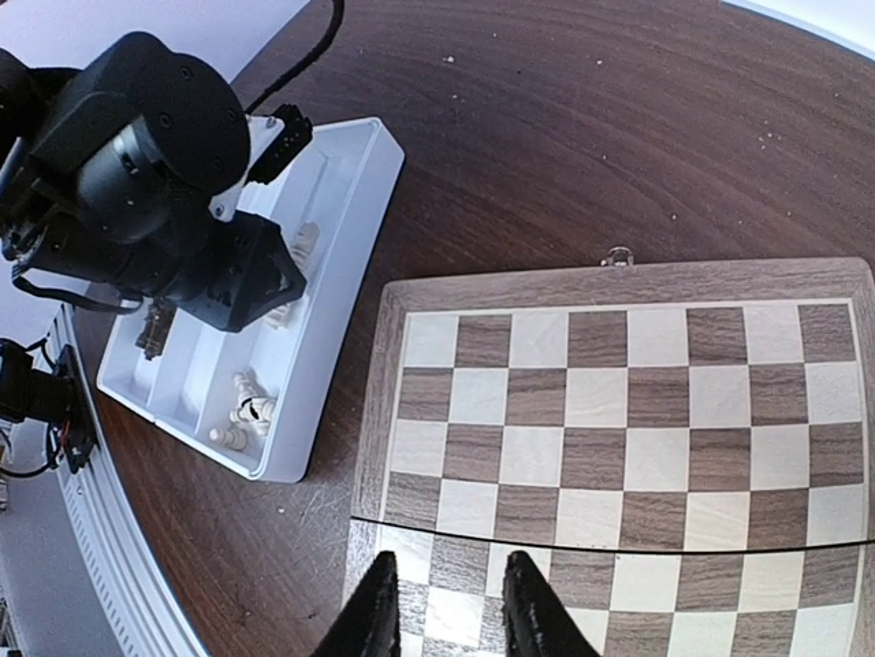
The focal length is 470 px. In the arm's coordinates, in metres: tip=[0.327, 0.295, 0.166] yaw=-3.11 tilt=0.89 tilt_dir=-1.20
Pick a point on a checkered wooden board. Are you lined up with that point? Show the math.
Checkered wooden board: pixel (639, 605)
Where the gripper would land if it went straight down: (555, 537)
Offset right in the picture ≈ 0.038 m
Offset up in the picture ≈ -0.037 m
Picture right, in the arm's axes = (cos(yaw), sin(yaw)) = (cos(-3.11), sin(-3.11)) = (-1.000, -0.032)
Picture up, in the arm's axes = (-sin(yaw), cos(yaw)) = (0.032, -1.000)
Move = offset right · picture right + offset up · picture up = 0.038 · (-1.000, -0.032) + (-0.037) · (0.032, -1.000) = (-0.039, 0.036) m
Target = tip + move = (0.327, 0.295) + (-0.039, 0.036) = (0.288, 0.331) m
Distance to move = √((-0.039)² + 0.036²) = 0.053 m
Lined up (within 0.02 m)? 0.053 ≥ 0.02, so no
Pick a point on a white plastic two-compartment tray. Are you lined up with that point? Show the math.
White plastic two-compartment tray: pixel (320, 174)
Where the gripper would land if it went straight down: (555, 537)
Offset right in the picture ≈ -0.175 m
Offset up in the picture ≈ 0.287 m
Picture right, in the arm's axes = (cos(yaw), sin(yaw)) = (cos(-3.11), sin(-3.11)) = (-1.000, -0.032)
Picture up, in the arm's axes = (-sin(yaw), cos(yaw)) = (0.032, -1.000)
Move = offset right · picture right + offset up · picture up = -0.175 · (-1.000, -0.032) + 0.287 · (0.032, -1.000) = (0.184, -0.281) m
Target = tip + move = (0.327, 0.295) + (0.184, -0.281) = (0.511, 0.014) m
Distance to move = √(0.184² + (-0.281)²) = 0.336 m
Lined up (within 0.02 m)? 0.336 ≥ 0.02, so no
